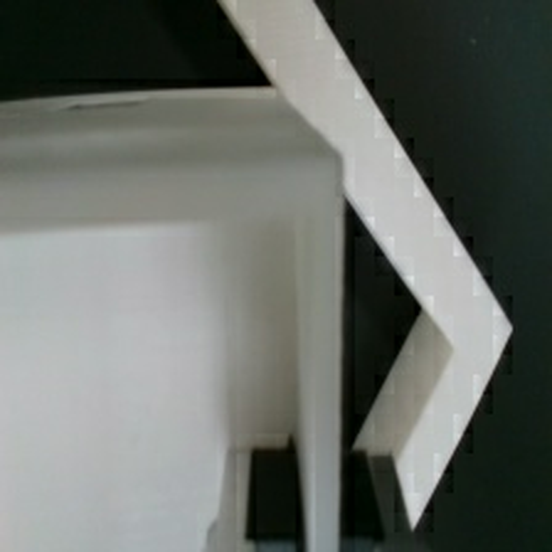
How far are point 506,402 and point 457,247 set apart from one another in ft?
0.27

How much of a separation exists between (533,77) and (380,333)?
9.7 centimetres

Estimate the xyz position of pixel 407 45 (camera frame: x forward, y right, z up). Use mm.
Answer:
(173, 57, 56)

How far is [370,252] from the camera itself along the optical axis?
18.6cm

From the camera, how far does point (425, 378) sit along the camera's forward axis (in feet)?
0.57

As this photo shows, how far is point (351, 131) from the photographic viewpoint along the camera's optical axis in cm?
14.5

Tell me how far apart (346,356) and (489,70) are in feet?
0.33

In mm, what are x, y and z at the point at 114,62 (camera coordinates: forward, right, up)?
(159, -67, 48)

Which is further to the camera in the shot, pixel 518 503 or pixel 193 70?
pixel 518 503

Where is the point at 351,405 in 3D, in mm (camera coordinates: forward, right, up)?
(197, 36, -38)

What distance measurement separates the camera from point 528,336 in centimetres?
20.4

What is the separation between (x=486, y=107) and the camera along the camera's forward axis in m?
0.18

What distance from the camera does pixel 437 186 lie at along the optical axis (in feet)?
0.61

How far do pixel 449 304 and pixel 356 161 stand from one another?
5.5cm

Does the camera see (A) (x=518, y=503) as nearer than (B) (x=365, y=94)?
No

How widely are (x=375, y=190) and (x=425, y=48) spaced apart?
0.174 feet

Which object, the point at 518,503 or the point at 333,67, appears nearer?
the point at 333,67

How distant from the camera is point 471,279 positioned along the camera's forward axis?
163 mm

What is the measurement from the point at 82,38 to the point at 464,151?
16.9 cm

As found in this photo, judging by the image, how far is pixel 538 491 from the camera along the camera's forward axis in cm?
22.2

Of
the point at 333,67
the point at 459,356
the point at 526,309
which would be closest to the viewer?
the point at 333,67

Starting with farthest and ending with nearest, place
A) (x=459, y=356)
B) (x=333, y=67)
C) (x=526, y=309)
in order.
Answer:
(x=526, y=309), (x=459, y=356), (x=333, y=67)

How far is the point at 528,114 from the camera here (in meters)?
0.18
